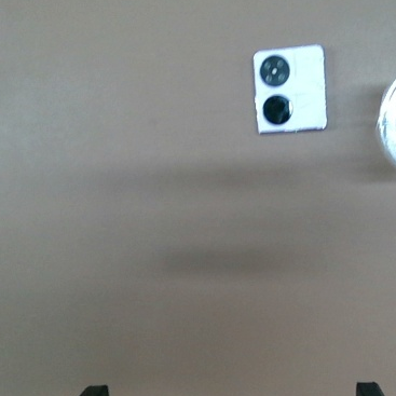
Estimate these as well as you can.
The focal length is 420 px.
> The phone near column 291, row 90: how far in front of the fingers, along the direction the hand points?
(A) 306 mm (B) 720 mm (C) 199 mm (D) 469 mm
(A) 306 mm
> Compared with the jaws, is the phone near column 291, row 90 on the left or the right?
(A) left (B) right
(B) right
